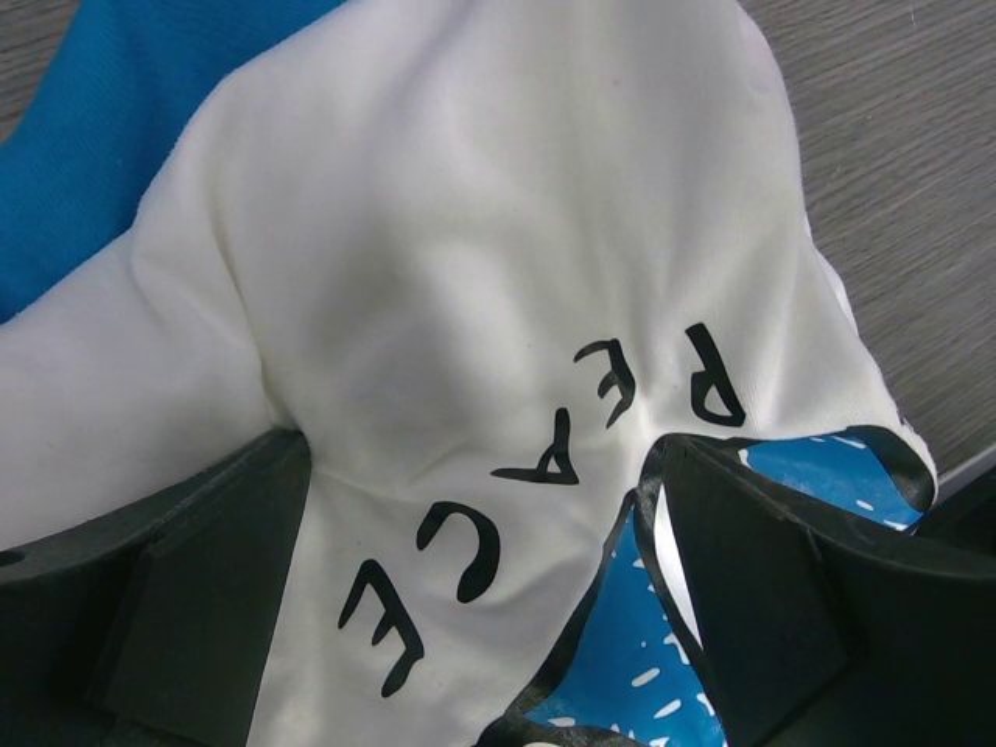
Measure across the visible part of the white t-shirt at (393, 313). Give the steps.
True size ≈ 13.4 cm
Opposite edges: (249, 65), (569, 615)
Apparent size = √((569 − 249)² + (615 − 65)²) = 636 px
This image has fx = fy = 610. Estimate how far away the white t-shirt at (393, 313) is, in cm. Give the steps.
Distance = focal length × true size ÷ apparent size = 610 × 13.4 ÷ 636 = 12.9 cm
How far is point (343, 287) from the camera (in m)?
0.12
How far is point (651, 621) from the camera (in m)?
0.14
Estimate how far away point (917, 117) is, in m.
0.23
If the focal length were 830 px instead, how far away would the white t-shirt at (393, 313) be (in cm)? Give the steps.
Distance = focal length × true size ÷ apparent size = 830 × 13.4 ÷ 636 = 17.5 cm
